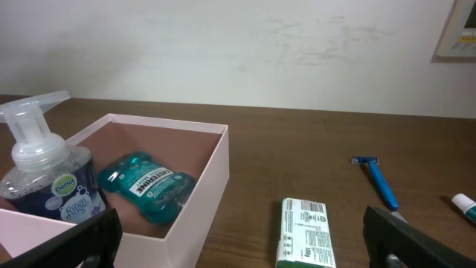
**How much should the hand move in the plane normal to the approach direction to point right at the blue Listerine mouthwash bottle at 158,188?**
10.0 cm to the left, then 11.9 cm down

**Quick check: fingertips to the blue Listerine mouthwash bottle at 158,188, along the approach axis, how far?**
Around 17.6 cm

